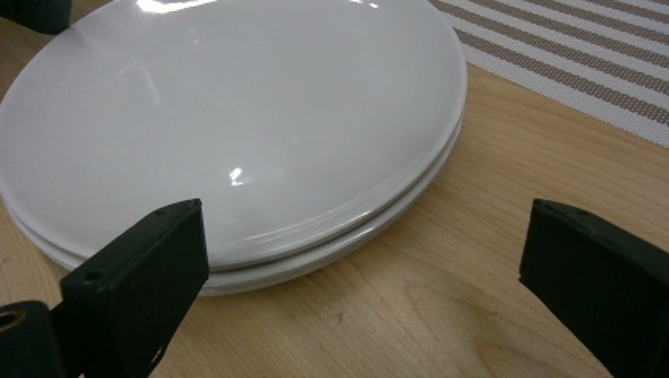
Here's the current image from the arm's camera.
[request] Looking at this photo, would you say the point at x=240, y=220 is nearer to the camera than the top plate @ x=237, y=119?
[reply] yes
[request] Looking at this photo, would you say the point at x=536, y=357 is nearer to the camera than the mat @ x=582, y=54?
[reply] yes
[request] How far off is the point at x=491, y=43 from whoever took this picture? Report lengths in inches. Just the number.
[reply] 7.9
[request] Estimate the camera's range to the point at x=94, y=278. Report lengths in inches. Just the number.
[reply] 2.2
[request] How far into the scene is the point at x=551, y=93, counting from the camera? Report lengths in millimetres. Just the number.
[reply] 174
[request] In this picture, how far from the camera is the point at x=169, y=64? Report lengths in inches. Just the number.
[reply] 7.5
